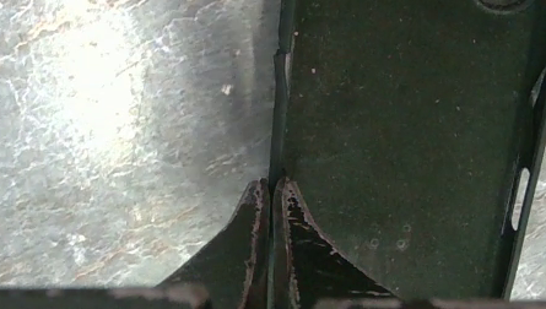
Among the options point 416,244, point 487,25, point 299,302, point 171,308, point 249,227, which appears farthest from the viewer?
point 416,244

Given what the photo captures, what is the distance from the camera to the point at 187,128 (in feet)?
0.500

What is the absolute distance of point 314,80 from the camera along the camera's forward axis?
0.492 feet

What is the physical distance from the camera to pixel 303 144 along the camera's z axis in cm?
15.7

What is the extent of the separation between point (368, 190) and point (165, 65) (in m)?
0.072

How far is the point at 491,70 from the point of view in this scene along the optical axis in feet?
0.506

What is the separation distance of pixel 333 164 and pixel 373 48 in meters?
0.037

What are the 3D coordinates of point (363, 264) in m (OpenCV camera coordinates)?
(0.030, 0.036, 0.174)

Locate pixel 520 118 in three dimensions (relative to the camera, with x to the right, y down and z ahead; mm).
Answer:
(76, -11, 161)

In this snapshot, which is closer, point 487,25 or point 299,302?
point 299,302

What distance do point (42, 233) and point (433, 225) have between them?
4.77 inches

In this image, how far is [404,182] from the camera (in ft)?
0.540

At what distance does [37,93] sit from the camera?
14.4 centimetres

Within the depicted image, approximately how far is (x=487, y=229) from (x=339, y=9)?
0.291ft

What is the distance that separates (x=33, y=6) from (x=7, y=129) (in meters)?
0.035

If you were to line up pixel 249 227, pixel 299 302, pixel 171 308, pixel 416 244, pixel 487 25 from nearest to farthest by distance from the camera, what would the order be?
1. pixel 171 308
2. pixel 299 302
3. pixel 249 227
4. pixel 487 25
5. pixel 416 244

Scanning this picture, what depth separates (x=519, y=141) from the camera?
16.4cm

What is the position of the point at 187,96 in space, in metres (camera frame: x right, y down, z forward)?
(-0.024, -0.016, 0.149)

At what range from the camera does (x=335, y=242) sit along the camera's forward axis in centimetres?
16.9

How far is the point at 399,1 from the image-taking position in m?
0.144

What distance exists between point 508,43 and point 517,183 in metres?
0.046

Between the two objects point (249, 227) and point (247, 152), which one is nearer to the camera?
point (249, 227)

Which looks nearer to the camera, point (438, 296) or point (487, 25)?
point (487, 25)
